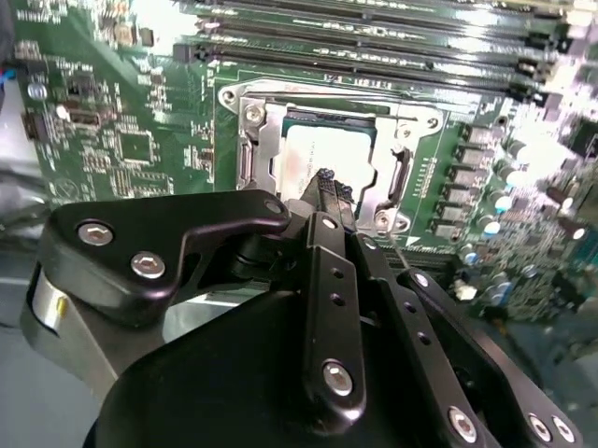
Q: what depth is pixel column 295, row 80 at
Use mm. Leave out the unit.
A: 161
Q: From where the camera is, is pixel column 427, row 376 the more distant one compared to pixel column 437, row 151? True or false?
A: false
Q: Need the camera-distance difference: pixel column 536, row 378 minus pixel column 303, row 248. Use mm. Leave out the unit.
A: 89
Q: I'd like the distance from the camera to pixel column 560, row 256. Use mm. Leave out the unit.
A: 207
Q: Less than 40 mm between the lens and pixel column 532, row 421? True or false?
A: false
